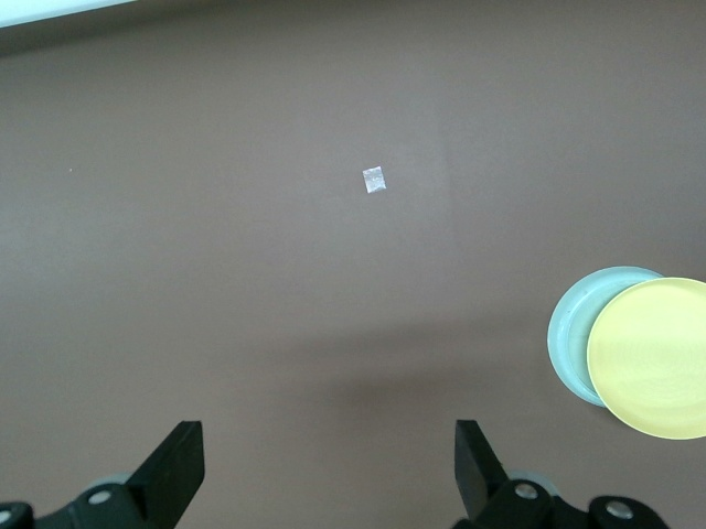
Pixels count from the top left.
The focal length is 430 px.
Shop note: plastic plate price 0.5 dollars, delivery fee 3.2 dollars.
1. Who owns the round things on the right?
I can't tell from the photo.
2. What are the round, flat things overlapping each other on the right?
They look like plates or shallow dishes.
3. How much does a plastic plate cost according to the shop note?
A plastic plate costs 0.5 dollars.
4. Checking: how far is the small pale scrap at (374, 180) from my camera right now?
Roughly 54.3 cm.
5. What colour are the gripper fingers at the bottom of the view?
Black.
